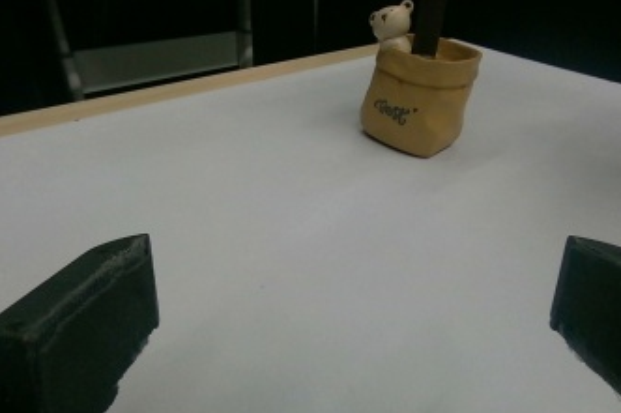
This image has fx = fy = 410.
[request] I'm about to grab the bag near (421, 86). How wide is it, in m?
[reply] about 0.075 meters
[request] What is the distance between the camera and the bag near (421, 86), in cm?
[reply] about 29.7 centimeters
